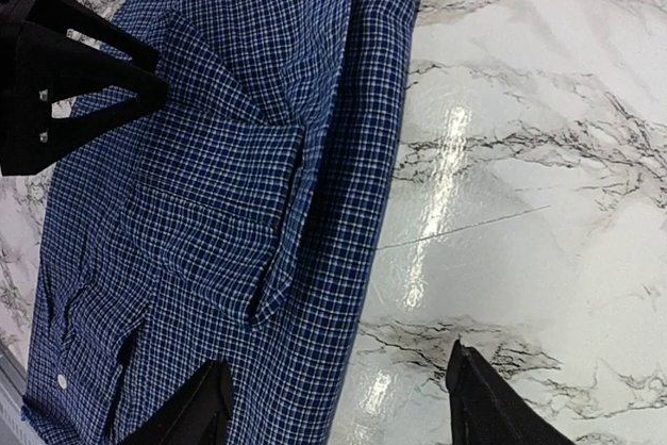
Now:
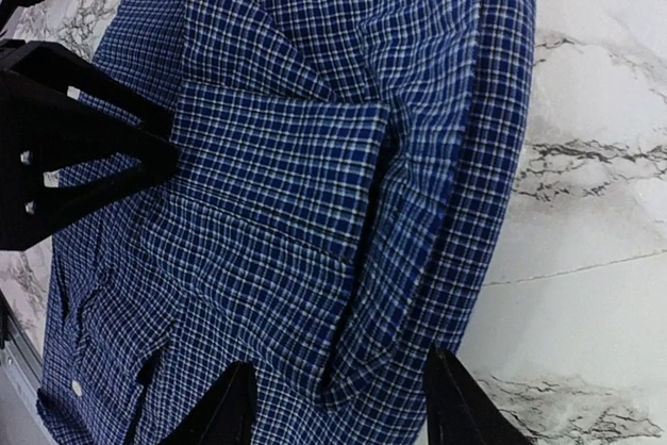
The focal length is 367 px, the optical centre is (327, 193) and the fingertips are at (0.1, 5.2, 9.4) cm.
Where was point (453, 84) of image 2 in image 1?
[327, 101]
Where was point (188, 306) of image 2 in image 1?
[160, 289]
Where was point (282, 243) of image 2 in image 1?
[230, 220]
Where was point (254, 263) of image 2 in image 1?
[209, 236]
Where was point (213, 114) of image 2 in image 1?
[180, 127]
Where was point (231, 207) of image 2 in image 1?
[193, 196]
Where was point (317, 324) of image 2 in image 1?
[250, 268]
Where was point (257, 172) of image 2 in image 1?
[214, 172]
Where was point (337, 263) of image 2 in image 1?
[267, 228]
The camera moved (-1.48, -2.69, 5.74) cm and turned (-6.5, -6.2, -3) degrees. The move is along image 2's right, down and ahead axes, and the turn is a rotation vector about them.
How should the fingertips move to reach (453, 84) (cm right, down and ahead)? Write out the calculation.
In image 1: (327, 101)
Lens distortion: too large to triangulate
Estimated depth ≈ 9.7 cm
Right of the camera ≈ 3.6 cm
Down from the camera ≈ -3.1 cm
Offset = (right, down, depth) - fingertips = (3.6, -3.1, 9.7) - (0.1, 5.2, 9.4) = (3.5, -8.3, 0.3) cm
If I closed now, would that point be between the fingertips? no
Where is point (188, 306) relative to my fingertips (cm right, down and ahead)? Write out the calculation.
In image 1: (160, 289)
Lens distortion: large, but it mostly cancels out here
Without the rotation = (160, 289) rotated by (6.5, 6.2, 3) degrees = (205, 235)
Disparity in y = 235 - 306 = -71 px
Pixels from centre = 235 - 193 = 42 px
Depth = (focal length * move down - pixels from centre * move ahead) / disparity = (367 * (-2.69) - 42 * 5.74) / (-71) = (-987.23 - 241.08) / (-71) = -1228.31 / (-71) = 17.3 cm
Right of the camera ≈ -7.1 cm
Down from the camera ≈ 5.8 cm
Offset = (right, down, depth) - fingertips = (-7.1, 5.8, 17.3) - (0.1, 5.2, 9.4) = (-7.2, 0.6, 7.9) cm
If I closed now, would that point be between the fingertips? no
